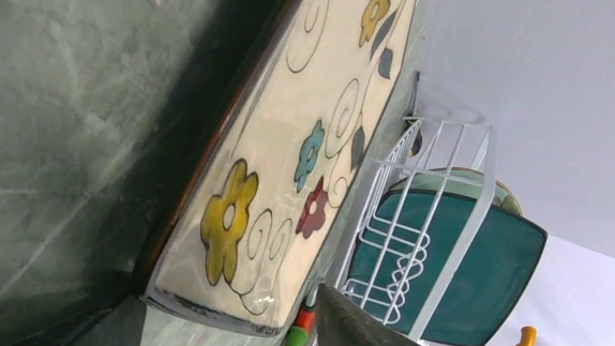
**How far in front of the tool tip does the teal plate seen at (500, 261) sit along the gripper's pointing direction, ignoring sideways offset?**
21.2 centimeters.

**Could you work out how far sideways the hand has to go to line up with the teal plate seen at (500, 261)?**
27.6 centimeters to the right.

